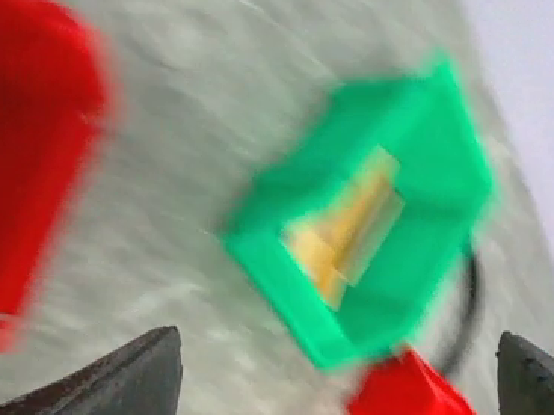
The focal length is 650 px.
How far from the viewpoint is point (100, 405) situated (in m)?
0.105

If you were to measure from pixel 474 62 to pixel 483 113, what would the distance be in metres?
0.048

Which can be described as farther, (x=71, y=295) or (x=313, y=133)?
(x=313, y=133)

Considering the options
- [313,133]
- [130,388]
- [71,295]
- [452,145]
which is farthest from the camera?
[452,145]

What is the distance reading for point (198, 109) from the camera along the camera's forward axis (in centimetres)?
38.4

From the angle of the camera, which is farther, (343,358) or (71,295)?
(343,358)

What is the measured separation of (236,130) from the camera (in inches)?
15.89

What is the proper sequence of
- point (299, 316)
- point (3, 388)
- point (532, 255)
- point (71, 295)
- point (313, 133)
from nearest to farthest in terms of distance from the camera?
point (3, 388)
point (71, 295)
point (299, 316)
point (313, 133)
point (532, 255)

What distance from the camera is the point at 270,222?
13.86 inches

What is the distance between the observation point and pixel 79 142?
283 mm

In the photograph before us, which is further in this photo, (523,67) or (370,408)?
(523,67)

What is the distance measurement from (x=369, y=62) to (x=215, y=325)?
227 millimetres

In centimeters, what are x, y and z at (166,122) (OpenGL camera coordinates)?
(-5.8, 4.5, -36.9)

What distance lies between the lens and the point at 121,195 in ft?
1.153

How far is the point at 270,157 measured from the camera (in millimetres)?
423

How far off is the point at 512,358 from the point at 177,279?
0.889 feet

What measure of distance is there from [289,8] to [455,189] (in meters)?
0.170

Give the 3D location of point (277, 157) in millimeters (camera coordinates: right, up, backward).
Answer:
(2, 31, -421)

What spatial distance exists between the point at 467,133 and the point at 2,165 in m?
0.287

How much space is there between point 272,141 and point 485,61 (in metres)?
0.282

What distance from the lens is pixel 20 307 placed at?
0.868 feet

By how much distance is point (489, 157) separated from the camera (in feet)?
2.037

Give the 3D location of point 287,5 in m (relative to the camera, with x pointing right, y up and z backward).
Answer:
(0.009, 0.128, -0.430)
